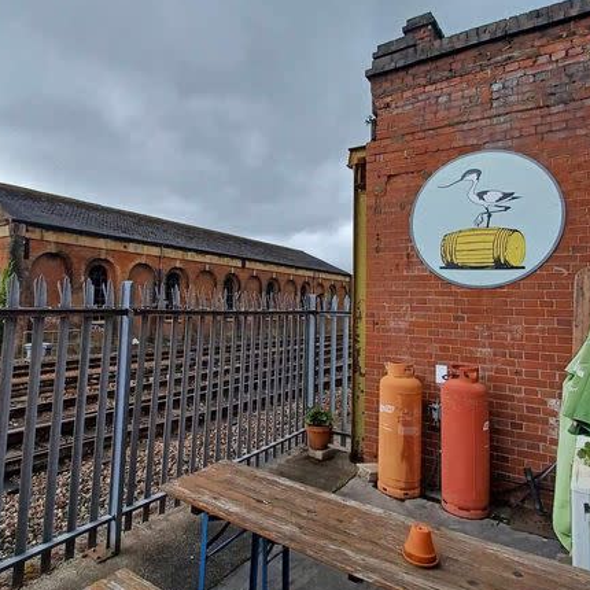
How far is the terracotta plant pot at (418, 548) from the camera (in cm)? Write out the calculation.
Edges: (420, 523), (420, 568)
True span ≈ 18.1 cm
Span in pixels = 568 − 523 = 45 px
Focal length ≈ 470 px
Depth = focal length × true span ÷ span in pixels = 470 × 18.1 ÷ 45 = 189.0 cm
